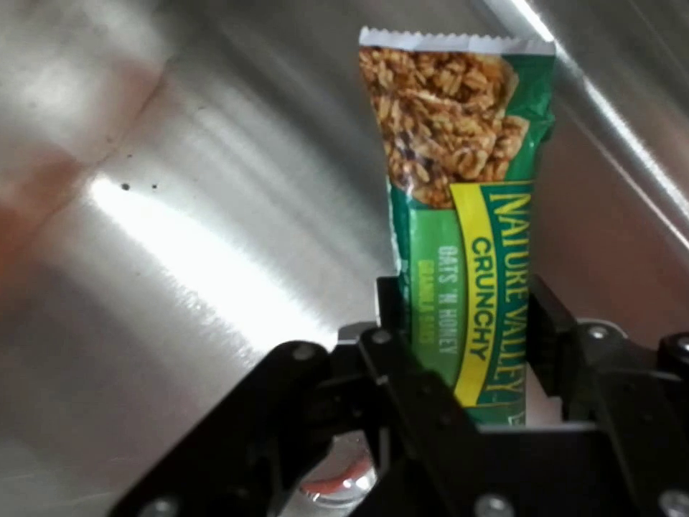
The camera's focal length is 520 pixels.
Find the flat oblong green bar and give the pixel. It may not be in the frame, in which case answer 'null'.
(466,287)
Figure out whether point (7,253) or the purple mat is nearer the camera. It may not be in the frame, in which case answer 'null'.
null
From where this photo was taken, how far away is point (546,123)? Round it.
Around 13cm.
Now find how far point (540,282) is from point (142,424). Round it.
About 17cm apart.
